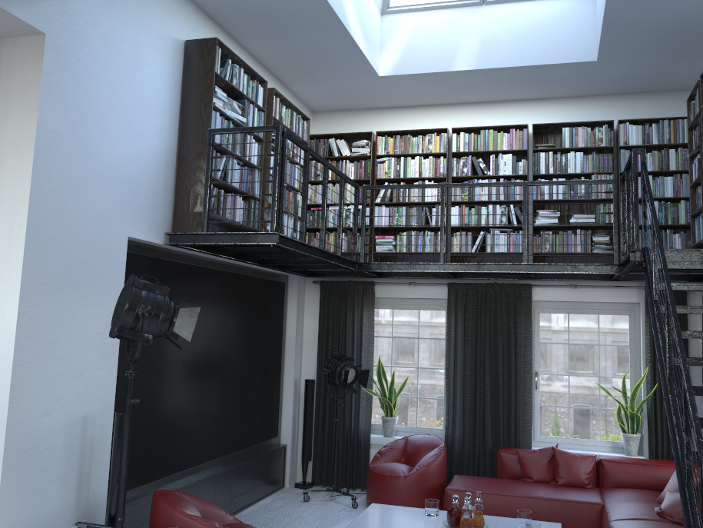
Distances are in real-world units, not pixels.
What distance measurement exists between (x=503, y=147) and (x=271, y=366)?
11.8ft

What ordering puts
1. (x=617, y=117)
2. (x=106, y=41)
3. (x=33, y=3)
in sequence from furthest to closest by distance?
(x=617, y=117)
(x=106, y=41)
(x=33, y=3)

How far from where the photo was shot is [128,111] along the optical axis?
4893 millimetres

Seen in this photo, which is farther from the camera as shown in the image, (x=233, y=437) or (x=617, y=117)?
(x=617, y=117)

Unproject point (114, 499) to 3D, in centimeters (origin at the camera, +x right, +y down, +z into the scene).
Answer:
(-154, 154, 453)

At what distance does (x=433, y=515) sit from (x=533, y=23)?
191 inches

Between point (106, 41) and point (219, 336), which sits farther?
point (219, 336)

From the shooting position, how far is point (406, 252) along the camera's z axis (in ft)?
25.4

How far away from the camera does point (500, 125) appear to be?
758cm

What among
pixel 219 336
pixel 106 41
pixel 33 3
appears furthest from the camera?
pixel 219 336

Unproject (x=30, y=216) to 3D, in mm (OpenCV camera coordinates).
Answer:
(-1878, -280, 4007)

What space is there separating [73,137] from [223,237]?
134 centimetres

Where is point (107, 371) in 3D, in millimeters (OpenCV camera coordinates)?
(-1671, 734, 4721)

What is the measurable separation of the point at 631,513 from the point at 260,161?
4.46m

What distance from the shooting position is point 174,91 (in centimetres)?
547

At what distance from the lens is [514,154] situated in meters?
7.67

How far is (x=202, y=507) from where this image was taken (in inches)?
193

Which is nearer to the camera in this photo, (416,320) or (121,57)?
(121,57)

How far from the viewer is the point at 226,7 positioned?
5.80 meters

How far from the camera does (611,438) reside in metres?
7.34

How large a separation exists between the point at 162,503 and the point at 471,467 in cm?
404

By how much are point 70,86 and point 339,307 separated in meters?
4.45

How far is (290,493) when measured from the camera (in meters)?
7.62
